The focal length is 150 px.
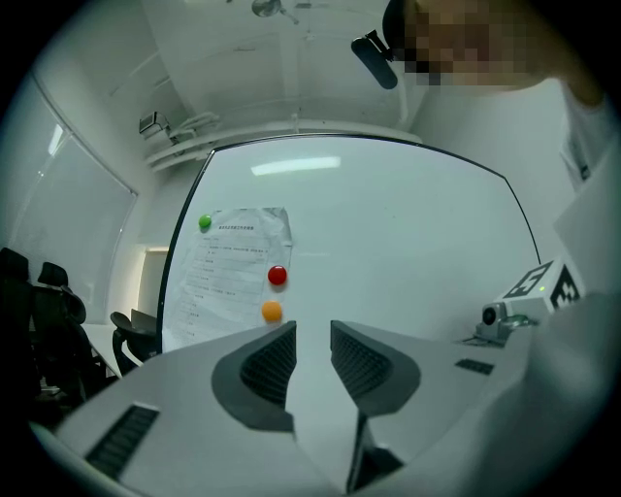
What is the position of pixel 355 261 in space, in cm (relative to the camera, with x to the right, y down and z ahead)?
(7.1, 2.1, 22.9)

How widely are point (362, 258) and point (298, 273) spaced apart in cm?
10.6

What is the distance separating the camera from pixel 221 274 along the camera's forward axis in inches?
8.92

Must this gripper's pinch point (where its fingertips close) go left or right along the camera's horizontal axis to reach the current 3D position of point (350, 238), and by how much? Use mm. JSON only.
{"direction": "right", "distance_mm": 59}

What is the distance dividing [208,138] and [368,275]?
1.893 metres

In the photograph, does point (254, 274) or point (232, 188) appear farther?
point (232, 188)

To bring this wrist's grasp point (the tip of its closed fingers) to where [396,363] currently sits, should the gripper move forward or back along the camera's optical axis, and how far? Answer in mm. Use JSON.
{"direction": "back", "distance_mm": 58}

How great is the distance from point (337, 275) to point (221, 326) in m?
0.202

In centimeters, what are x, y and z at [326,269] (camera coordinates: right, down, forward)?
(2.4, 3.3, 22.7)

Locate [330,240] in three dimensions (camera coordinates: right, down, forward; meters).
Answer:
(0.032, -0.014, 0.242)

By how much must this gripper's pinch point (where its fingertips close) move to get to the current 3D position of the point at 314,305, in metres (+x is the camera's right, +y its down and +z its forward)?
(-0.003, 0.031, 0.100)

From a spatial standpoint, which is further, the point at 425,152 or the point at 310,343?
the point at 425,152

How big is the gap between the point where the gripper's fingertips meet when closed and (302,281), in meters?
0.114

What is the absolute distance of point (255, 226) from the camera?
25.3 cm

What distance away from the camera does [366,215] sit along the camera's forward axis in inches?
10.01

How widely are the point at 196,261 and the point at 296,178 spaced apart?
0.853 feet

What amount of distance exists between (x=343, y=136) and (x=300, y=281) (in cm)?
38.8

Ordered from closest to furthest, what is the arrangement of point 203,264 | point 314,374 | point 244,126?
point 314,374 < point 203,264 < point 244,126

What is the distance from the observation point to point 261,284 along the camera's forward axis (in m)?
0.220

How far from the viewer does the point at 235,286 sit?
21.9cm

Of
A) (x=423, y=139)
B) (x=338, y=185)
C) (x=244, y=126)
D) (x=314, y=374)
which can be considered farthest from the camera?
(x=423, y=139)

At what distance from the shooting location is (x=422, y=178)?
28.3 cm

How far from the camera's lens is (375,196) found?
26.7 centimetres

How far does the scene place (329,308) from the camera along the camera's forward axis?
20.8cm

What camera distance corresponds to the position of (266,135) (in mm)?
1206

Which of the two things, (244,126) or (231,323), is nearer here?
(231,323)

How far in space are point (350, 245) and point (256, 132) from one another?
154.8 centimetres
